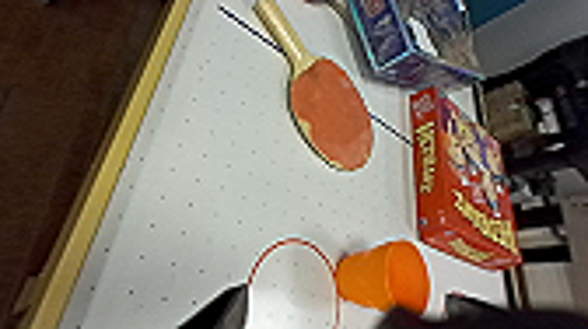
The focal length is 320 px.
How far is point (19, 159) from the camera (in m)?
0.862
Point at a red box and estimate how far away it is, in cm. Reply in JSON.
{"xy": [463, 208], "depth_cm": 50.9}
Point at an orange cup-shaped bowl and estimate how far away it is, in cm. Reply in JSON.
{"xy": [383, 278], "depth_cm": 30.5}
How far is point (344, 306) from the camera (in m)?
0.367
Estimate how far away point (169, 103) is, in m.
0.302
